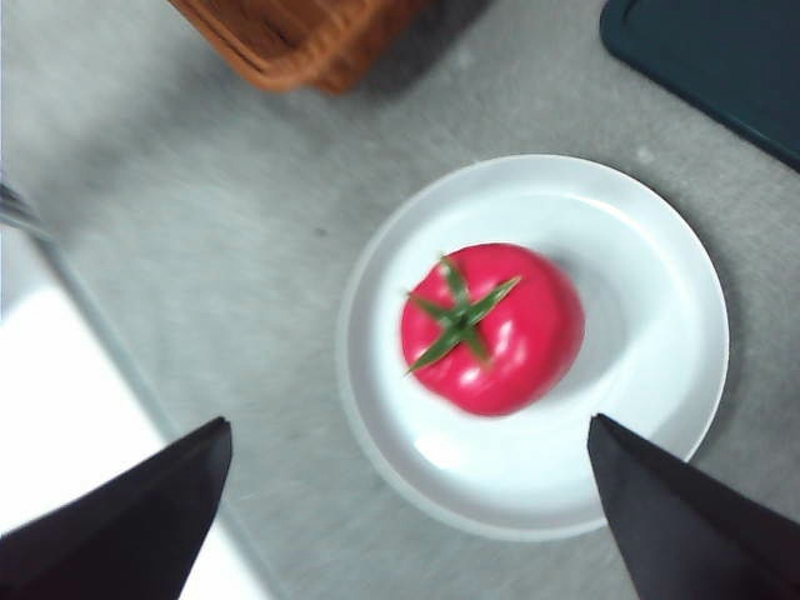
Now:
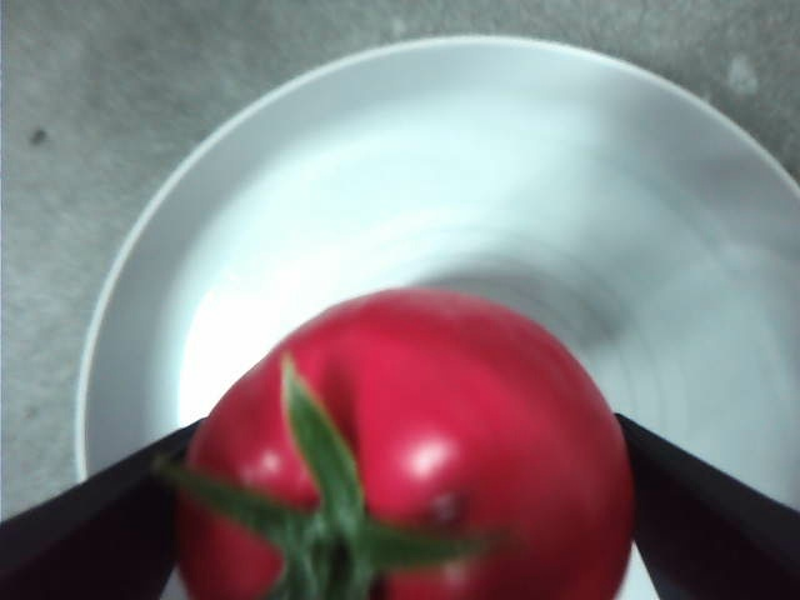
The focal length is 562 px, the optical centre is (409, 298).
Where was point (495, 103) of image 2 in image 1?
[520, 184]
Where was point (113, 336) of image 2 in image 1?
[355, 306]
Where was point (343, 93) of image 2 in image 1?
[451, 190]
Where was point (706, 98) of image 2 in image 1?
[628, 168]
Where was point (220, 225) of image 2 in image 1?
[400, 255]
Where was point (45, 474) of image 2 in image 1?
[320, 384]
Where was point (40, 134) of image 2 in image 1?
[323, 231]
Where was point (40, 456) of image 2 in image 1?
[318, 376]
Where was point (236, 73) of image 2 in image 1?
[405, 192]
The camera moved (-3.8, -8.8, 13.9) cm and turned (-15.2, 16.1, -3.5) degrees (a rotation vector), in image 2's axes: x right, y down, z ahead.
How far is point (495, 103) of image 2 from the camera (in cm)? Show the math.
Match in image 1: (520, 184)
Lens distortion: small
Without the rotation = (520, 184) rotated by (15.2, -16.1, 3.5) degrees = (375, 22)
Shift in x = 375 - 495 = -120 px
Pixels from centre = 375 - 409 = -34 px
Depth = (focal length × move right - pixels from centre × move ahead) / shift = (562 × (-3.8) - (-34) × 13.9) / (-120) = (-2135.6 - (-472.6)) / (-120) = -1663 / (-120) = 13.9 cm
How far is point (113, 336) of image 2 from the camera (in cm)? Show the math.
Match in image 1: (355, 306)
Lens distortion: small
Without the rotation = (355, 306) rotated by (15.2, -16.1, 3.5) degrees = (185, 139)
Shift in y = 139 - 336 = -197 px
Pixels from centre = 139 - 298 = -159 px
Depth = (focal length × move down - pixels from centre × move ahead) / shift = (562 × (-8.8) - (-159) × 13.9) / (-197) = (-4945.6 - (-2210.1)) / (-197) = -2735.5 / (-197) = 13.9 cm
